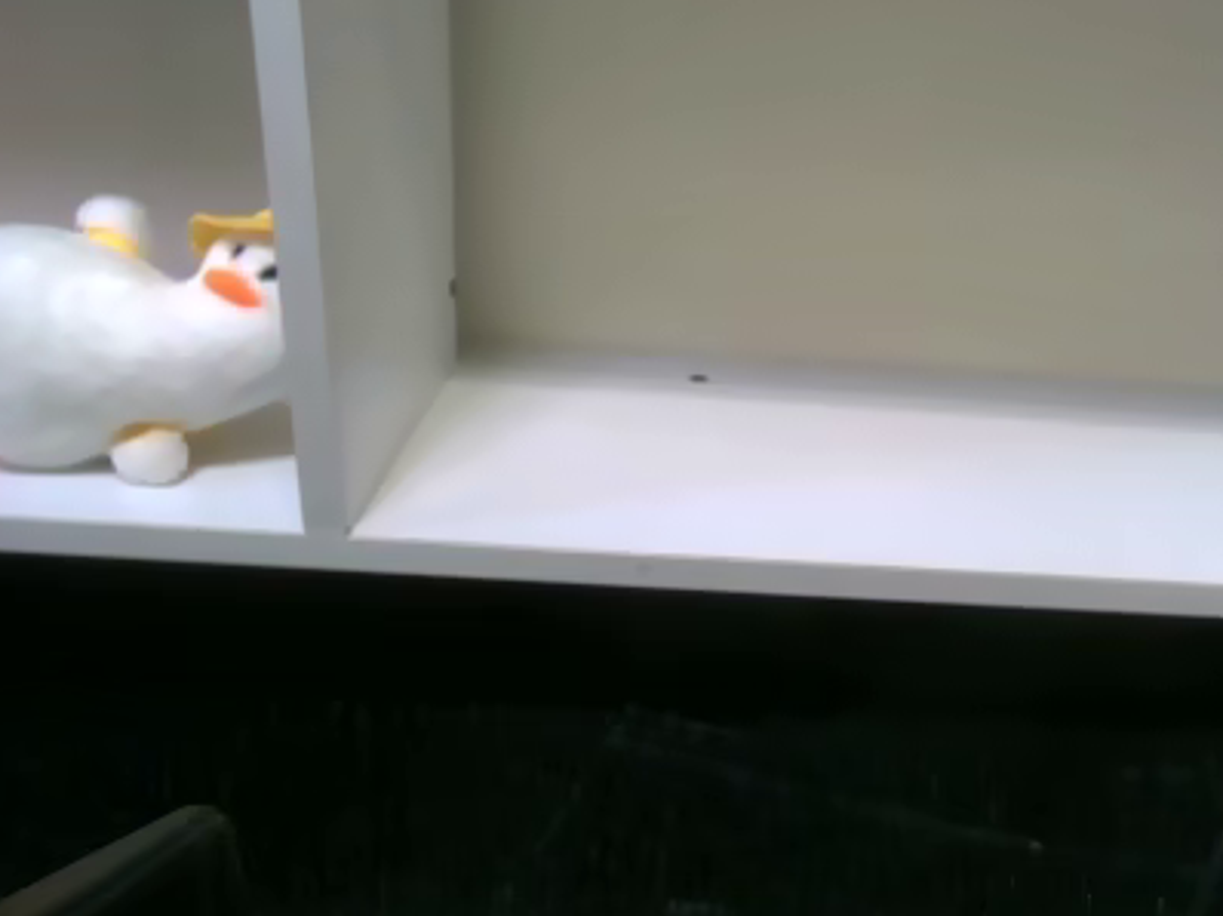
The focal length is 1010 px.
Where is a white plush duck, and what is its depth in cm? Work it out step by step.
Location: (96, 358)
Edge pixels: (9, 462), (25, 226)
Apparent size = sqrt((25 - 9)**2 + (462 - 226)**2) = 237 px
Physical size ~ 7.6 cm
Distance from the camera = focal length * physical size / apparent size = 1010 * 7.6 / 237 = 32.4 cm
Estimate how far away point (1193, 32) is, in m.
0.45
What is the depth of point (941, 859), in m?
0.35
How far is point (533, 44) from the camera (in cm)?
44.8
